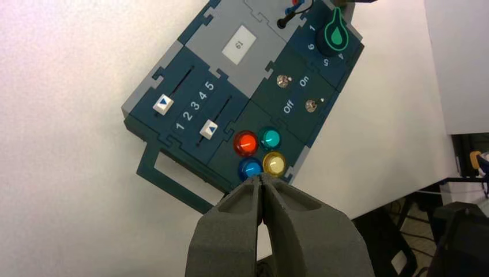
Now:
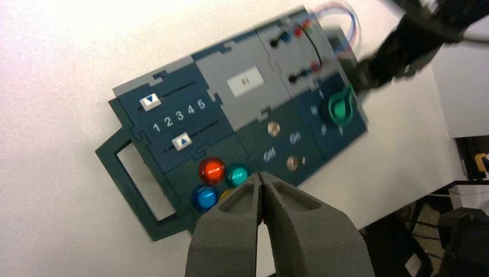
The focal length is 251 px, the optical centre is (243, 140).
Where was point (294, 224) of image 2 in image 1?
on the gripper
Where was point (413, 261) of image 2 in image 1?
[399, 257]
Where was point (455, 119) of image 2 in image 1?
[453, 115]
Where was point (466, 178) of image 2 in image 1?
[459, 175]
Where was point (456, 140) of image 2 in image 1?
[451, 136]
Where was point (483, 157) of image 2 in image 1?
[478, 155]
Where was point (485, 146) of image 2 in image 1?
[481, 144]
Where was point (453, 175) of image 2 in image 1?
[447, 170]
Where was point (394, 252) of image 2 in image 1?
[381, 248]
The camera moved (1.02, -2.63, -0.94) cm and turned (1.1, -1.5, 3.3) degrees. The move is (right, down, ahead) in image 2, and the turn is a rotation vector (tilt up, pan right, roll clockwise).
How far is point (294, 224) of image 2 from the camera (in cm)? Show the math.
In image 1: it moves with the camera, so can't triangulate
Estimated depth ≈ 7.9 cm
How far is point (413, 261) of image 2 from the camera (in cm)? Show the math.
In image 1: (399, 257)
Lens distortion: small
With the camera's turn undone = (399, 257) rotated by (-1.1, 1.5, -3.3) degrees = (417, 255)
Parallax in y = 255 − 261 = -6 px, too small to triangulate
Estimated depth ≈ 108.9 cm
